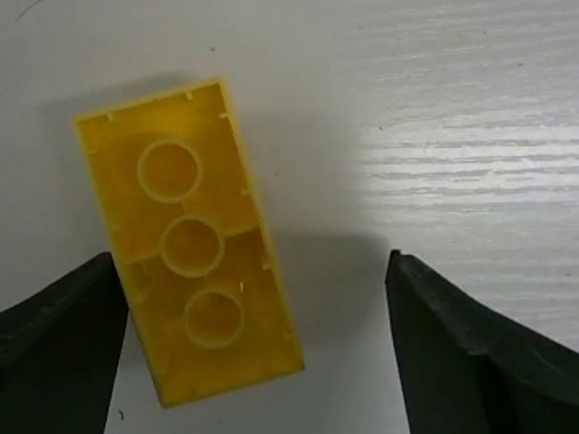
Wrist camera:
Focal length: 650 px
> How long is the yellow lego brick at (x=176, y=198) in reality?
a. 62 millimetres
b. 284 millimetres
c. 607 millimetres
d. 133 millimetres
a.
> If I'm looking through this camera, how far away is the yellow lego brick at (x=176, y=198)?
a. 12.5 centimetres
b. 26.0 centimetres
a.
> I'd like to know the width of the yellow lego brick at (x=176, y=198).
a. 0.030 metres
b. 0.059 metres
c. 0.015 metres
a.
